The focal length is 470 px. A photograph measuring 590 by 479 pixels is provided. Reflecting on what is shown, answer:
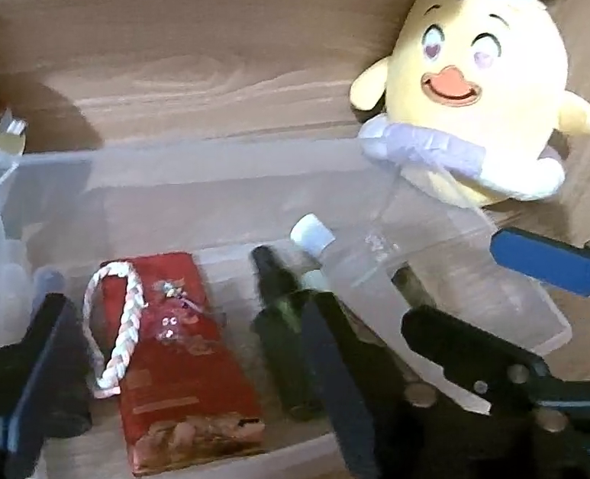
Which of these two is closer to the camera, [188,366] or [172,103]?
[188,366]

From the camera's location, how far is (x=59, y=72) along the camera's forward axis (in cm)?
26.7

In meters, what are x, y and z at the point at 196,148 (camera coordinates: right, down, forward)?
(-0.049, -0.045, 0.228)

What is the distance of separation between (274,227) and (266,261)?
5.1 cm

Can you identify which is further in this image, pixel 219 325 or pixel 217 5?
pixel 217 5

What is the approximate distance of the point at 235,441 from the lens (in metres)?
0.180

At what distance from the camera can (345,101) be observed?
0.421 meters

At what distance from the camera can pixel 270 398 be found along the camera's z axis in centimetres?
22.4

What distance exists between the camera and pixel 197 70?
32.4cm

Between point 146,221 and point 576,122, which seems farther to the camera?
point 576,122

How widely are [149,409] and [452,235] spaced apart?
196mm

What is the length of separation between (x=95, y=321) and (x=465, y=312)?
206 millimetres

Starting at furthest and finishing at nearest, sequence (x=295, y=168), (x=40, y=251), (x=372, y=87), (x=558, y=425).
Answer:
(x=372, y=87)
(x=295, y=168)
(x=40, y=251)
(x=558, y=425)

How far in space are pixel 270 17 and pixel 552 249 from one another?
255mm

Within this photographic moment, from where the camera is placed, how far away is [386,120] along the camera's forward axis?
37.7cm

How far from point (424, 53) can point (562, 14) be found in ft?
0.504

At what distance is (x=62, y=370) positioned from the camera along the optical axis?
0.095m

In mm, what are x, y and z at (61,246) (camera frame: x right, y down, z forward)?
(-126, 6, 235)

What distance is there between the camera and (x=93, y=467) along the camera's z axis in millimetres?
175

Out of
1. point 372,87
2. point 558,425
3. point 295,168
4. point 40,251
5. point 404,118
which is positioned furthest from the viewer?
point 372,87

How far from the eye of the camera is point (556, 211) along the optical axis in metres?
0.396

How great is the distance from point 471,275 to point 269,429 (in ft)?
0.465

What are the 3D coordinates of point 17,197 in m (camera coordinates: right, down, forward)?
(-0.134, -0.018, 0.201)
